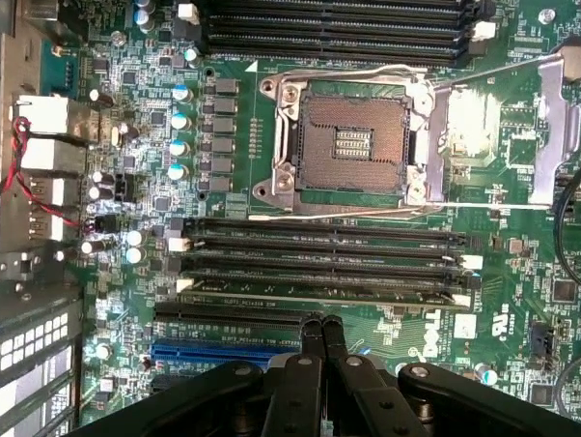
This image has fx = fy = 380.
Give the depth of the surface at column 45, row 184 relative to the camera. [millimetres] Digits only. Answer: 191
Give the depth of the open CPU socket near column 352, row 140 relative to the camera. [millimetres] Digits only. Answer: 203
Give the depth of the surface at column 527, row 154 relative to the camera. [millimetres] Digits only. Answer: 203
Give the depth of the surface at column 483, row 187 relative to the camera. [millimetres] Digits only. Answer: 203
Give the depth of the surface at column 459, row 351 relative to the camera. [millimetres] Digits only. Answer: 206
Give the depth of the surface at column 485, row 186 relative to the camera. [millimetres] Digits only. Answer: 203
